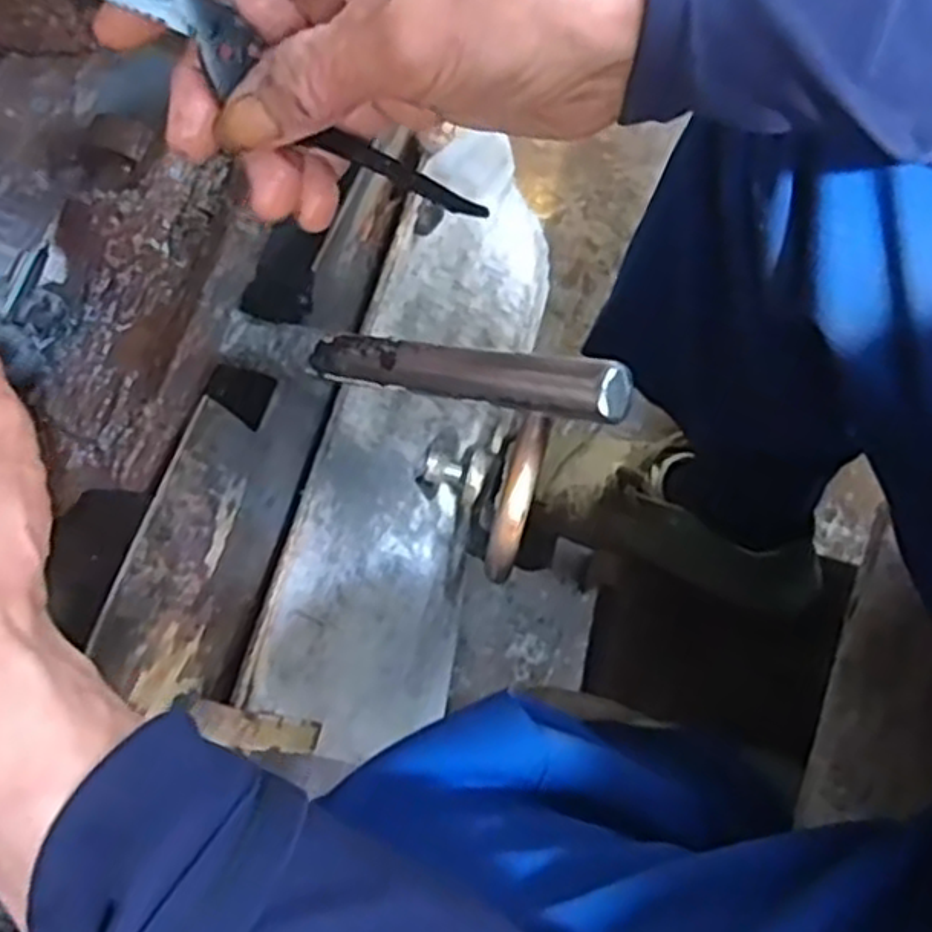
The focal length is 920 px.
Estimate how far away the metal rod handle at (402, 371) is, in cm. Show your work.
Opposite edges: (224, 337), (634, 398)
Actual span ≈ 14.9 cm
Span in the image = √((634 − 224)² + (398 − 337)²) = 415 px
Distance from the camera = focal length × actual span ÷ span in the image = 920 × 14.9 ÷ 415 = 33.0 cm
